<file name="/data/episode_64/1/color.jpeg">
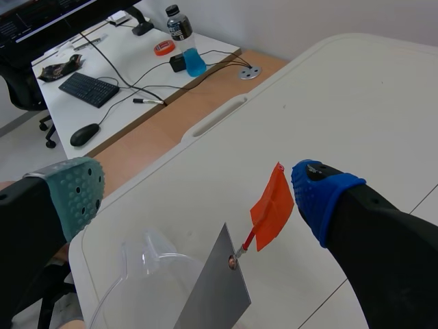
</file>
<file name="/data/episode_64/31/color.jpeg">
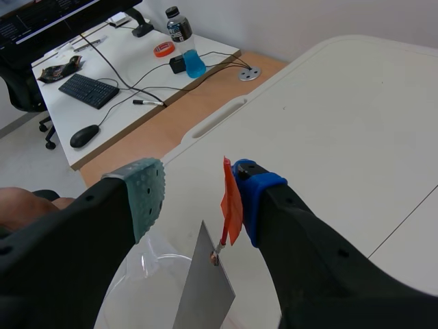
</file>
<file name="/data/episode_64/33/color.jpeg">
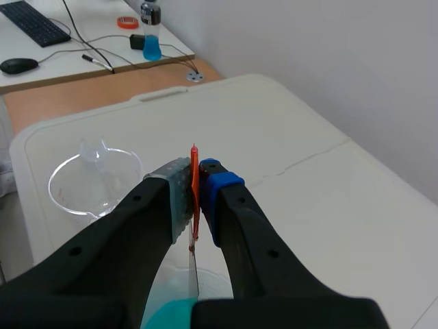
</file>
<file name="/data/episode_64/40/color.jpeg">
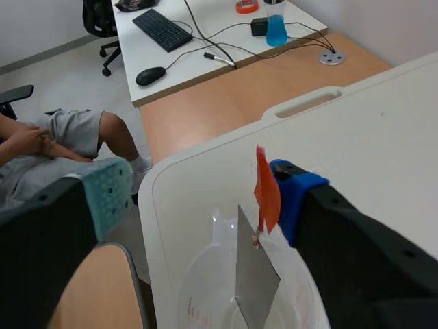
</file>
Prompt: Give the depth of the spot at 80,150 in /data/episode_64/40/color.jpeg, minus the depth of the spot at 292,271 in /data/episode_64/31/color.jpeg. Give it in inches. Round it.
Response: 40 inches.

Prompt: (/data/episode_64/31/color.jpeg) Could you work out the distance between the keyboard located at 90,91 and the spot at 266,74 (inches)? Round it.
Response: 28 inches.

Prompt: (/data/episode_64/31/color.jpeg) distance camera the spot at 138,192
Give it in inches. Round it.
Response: 4 inches.

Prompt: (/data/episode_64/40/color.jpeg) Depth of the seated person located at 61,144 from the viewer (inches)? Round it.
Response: 42 inches.

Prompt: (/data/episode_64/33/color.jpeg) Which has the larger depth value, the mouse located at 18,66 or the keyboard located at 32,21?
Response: The keyboard.

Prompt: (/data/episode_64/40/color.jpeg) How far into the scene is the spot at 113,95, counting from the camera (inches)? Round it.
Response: 84 inches.

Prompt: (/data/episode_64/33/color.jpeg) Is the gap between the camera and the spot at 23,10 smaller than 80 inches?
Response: Yes.

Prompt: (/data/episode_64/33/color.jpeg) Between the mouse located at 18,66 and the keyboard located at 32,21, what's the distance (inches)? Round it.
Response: 14 inches.

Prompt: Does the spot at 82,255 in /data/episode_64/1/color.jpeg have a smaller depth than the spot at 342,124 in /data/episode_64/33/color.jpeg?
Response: Yes.

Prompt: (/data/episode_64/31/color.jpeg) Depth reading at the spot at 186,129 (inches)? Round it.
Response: 30 inches.

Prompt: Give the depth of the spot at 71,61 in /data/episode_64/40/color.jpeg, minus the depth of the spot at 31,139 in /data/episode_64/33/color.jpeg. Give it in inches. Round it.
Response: 89 inches.

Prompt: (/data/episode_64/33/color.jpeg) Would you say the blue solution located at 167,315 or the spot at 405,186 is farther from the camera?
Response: The spot at 405,186.

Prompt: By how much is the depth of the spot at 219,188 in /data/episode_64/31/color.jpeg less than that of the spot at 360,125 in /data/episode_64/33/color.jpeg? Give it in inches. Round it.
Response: 12 inches.

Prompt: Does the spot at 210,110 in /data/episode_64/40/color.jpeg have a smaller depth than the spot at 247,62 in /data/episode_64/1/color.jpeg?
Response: Yes.

